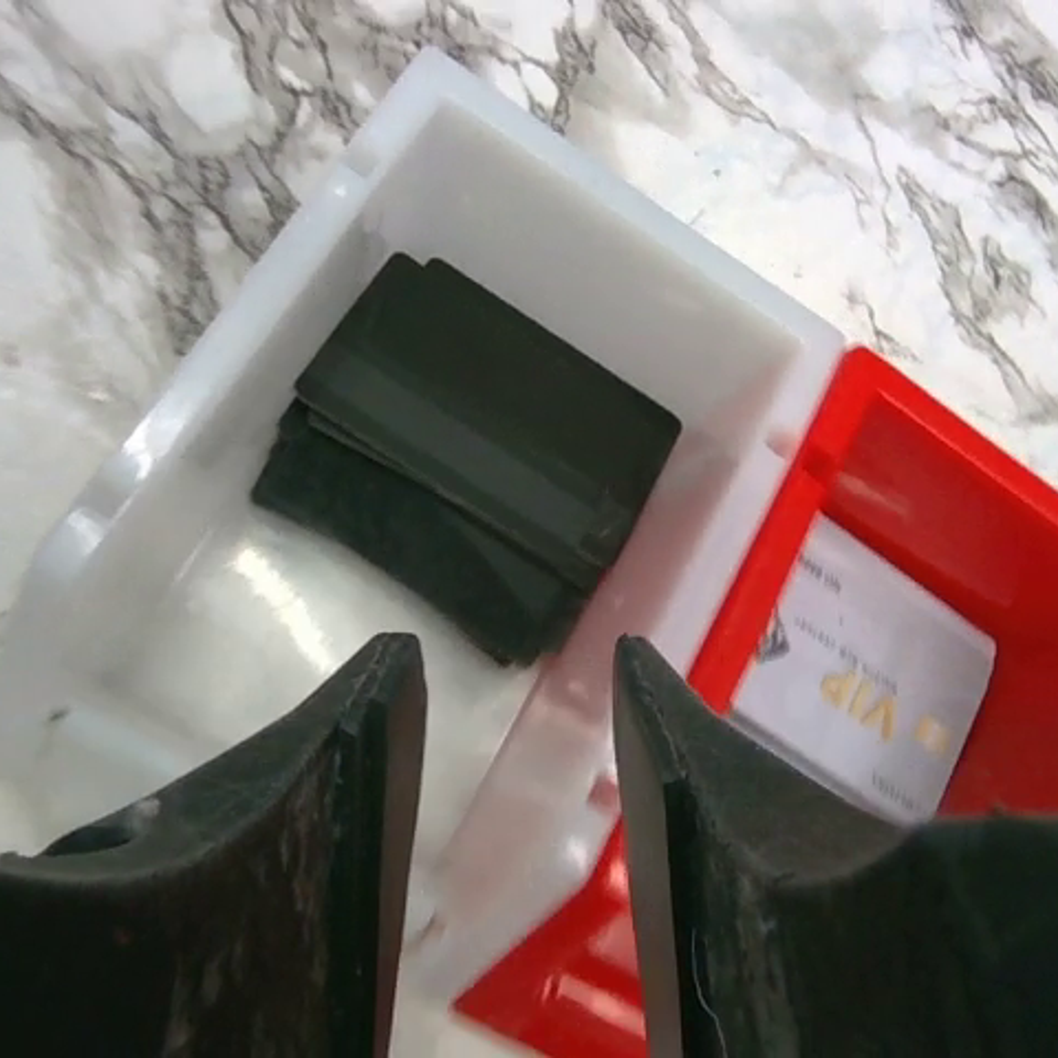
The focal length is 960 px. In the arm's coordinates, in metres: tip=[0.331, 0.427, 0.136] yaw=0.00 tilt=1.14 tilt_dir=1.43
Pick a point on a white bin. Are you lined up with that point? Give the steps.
White bin: at (190, 611)
Spot straight below the gripper: (403, 708)
Gap right in the image ~ -0.056 m
Gap up in the image ~ 0.024 m
Image right, in the arm's axes = (cos(yaw), sin(yaw)) = (cos(0.00), sin(0.00)) = (1.000, 0.000)
Image up, in the arm's axes = (-sin(yaw), cos(yaw)) = (0.000, 1.000)
Move = gap right * image right + gap up * image up = -0.056 * (1.000, 0.000) + 0.024 * (0.000, 1.000) = (-0.056, 0.024) m
Goal = tip + move = (0.331, 0.427) + (-0.056, 0.024) = (0.275, 0.451) m
Distance to move = sqrt((-0.056)**2 + 0.024**2) = 0.061 m
Lined up (within 0.02 m)? 0.061 >= 0.02, so no
